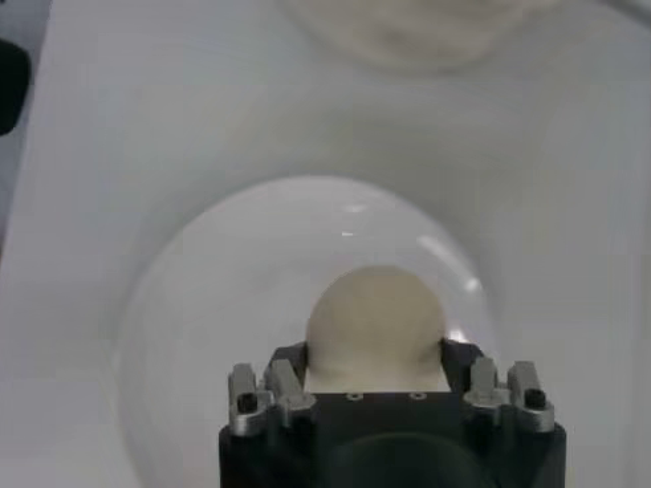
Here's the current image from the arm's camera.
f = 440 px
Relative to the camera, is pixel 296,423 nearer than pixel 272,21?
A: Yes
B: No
A

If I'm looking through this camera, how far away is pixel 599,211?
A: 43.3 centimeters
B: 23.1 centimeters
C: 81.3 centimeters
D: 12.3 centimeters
A

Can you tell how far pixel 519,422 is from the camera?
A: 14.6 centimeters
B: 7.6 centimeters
A

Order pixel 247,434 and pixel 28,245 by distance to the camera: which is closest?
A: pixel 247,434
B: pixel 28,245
A

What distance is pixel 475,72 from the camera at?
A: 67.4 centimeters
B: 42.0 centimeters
B

